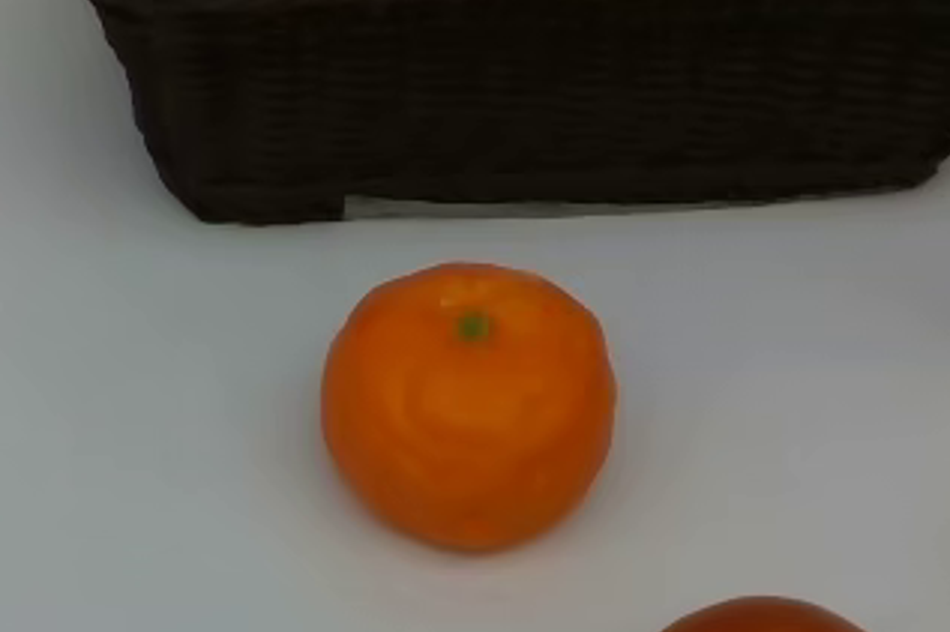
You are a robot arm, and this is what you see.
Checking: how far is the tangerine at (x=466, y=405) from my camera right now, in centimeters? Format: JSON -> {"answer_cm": 41}
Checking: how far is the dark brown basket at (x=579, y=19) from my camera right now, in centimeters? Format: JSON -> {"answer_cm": 44}
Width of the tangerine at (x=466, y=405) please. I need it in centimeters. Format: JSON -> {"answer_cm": 7}
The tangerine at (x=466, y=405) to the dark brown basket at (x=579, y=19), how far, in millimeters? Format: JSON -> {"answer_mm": 106}
